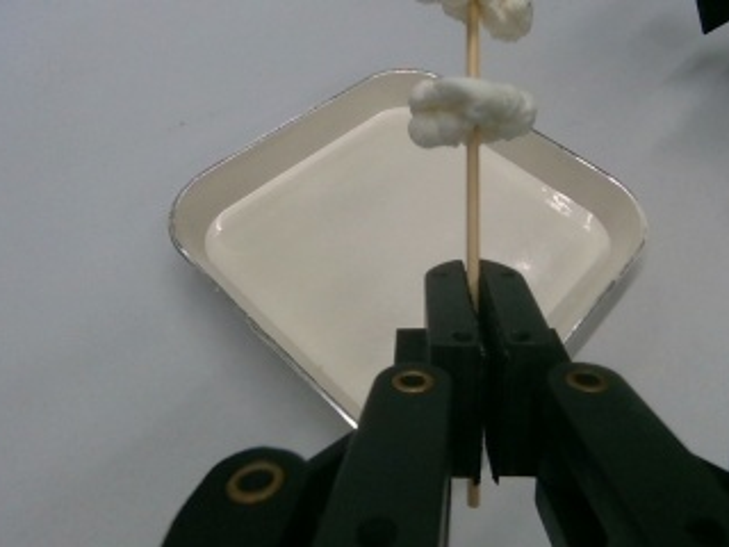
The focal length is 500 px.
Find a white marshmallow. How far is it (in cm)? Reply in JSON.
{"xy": [459, 103], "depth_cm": 10.5}
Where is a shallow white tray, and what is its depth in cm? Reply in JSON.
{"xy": [317, 222], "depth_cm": 21.1}
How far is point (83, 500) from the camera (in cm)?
14.8
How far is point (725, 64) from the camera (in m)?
0.304
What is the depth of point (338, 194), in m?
0.220
